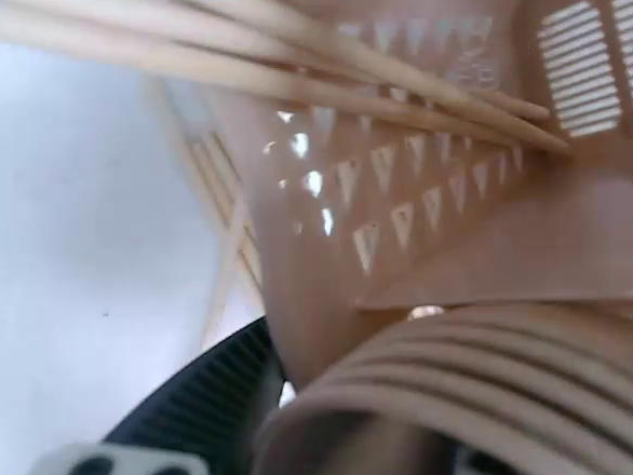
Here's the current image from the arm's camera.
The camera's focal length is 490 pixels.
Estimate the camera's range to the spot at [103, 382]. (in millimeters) 179 millimeters.
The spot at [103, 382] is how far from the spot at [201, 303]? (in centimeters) 4.5 centimeters.
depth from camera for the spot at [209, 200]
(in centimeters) 17.7 centimeters.
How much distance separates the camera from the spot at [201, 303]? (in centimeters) 18.0 centimeters.
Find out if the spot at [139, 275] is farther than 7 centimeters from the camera Yes.
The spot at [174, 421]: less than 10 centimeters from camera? Yes.
